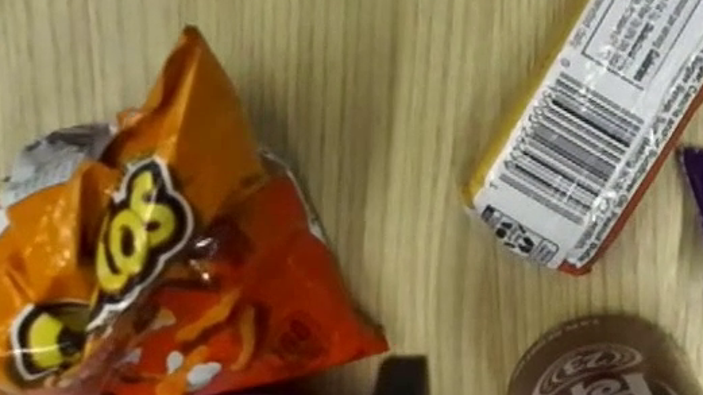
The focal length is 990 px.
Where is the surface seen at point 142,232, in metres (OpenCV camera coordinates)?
(-0.045, 0.008, 0.227)

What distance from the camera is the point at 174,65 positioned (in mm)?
231

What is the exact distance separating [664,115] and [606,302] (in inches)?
2.48

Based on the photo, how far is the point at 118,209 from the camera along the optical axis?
231 millimetres

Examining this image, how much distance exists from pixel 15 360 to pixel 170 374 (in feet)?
0.123

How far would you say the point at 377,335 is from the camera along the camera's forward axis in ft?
0.932

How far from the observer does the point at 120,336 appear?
0.241m

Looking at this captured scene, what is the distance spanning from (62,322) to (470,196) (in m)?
0.103

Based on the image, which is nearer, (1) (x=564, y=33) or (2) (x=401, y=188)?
(1) (x=564, y=33)

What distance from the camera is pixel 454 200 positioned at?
0.282 metres

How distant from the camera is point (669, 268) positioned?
276mm

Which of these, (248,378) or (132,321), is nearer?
(132,321)

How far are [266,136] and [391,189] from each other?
3.8cm

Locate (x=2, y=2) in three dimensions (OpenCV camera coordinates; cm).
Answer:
(-9.2, -5.2, 29.0)

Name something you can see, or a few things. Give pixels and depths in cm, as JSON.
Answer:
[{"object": "orange snack bag", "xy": [157, 277], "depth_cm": 23.4}]

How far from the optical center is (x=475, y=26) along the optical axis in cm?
27.2

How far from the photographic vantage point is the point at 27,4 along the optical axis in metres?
0.290
